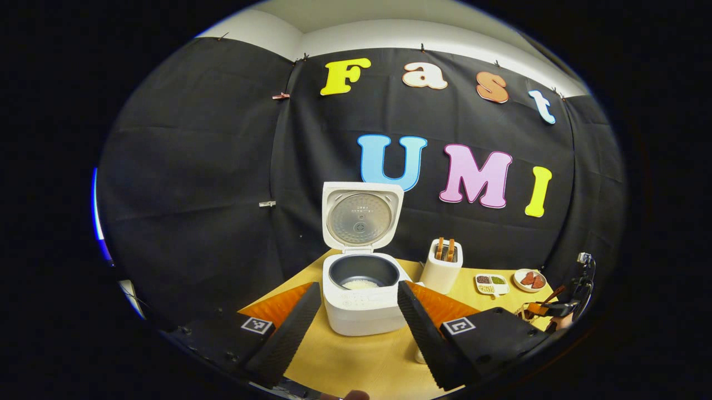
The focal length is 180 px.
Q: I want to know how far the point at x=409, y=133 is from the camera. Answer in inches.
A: Maybe 30 in.
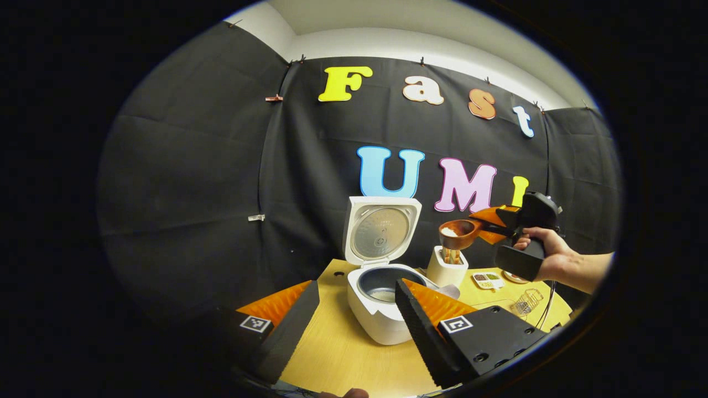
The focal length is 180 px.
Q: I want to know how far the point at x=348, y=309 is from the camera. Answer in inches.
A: Maybe 20 in.
